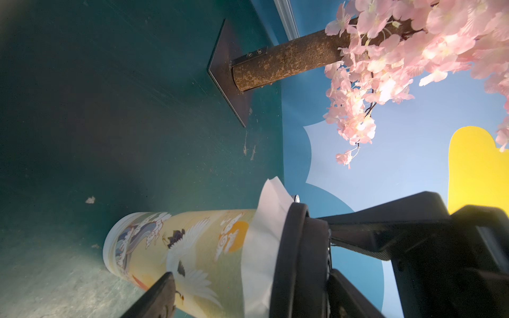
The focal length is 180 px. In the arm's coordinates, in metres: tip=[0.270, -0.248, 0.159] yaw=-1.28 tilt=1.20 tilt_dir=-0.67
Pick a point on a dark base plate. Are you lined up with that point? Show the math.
Dark base plate: pixel (227, 52)
Going straight down, the gripper lands at: (173, 250)
Gap right in the picture ≈ 0.177 m
Gap up in the picture ≈ 0.279 m
Picture right, in the arm's axes = (cos(yaw), sin(yaw)) = (cos(-1.28), sin(-1.28)) = (0.287, -0.958)
Picture up, in the arm's axes = (-sin(yaw), cos(yaw)) = (0.958, 0.287)
Move = gap right × picture right + gap up × picture up = 0.177 × (0.287, -0.958) + 0.279 × (0.958, 0.287) = (0.318, -0.089) m
Goal = tip + move = (0.270, -0.248) + (0.318, -0.089) = (0.588, -0.337) m
Length of the move = √(0.318² + (-0.089)²) = 0.330 m
Lined up (within 0.02 m)? 0.330 ≥ 0.02, so no
